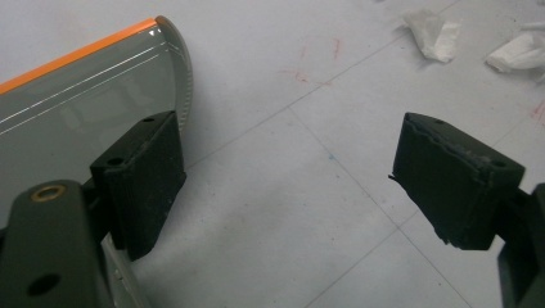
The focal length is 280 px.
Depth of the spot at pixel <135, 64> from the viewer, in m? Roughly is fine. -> Approx. 0.19 metres
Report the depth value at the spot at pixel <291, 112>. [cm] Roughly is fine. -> Approx. 18 centimetres
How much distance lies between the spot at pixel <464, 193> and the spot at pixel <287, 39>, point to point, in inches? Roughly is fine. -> Approx. 7 inches
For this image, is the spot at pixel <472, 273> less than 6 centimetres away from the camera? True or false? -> False
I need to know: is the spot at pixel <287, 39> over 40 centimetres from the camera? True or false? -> False
